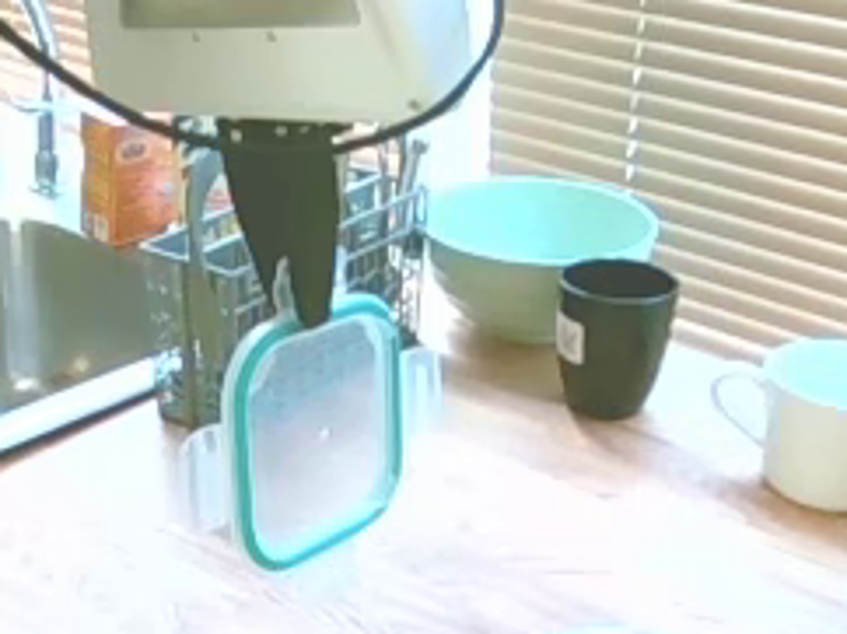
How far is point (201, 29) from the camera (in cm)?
59.4
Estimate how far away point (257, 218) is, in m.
0.631
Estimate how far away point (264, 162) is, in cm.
61.3
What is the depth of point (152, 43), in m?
0.618
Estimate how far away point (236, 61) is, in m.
0.588
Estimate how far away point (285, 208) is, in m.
0.617
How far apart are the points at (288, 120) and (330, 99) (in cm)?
3.5
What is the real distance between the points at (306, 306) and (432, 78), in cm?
13.9
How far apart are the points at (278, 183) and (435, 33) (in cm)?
11.4
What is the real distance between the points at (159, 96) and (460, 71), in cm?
15.8
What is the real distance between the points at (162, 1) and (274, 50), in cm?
6.9
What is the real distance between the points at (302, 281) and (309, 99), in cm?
9.0
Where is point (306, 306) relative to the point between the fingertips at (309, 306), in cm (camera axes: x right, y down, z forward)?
-0.1, 0.2, -1.6
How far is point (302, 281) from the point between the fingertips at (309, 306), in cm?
2.3
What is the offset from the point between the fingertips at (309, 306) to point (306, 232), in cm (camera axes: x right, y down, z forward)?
-0.1, -2.9, -3.5
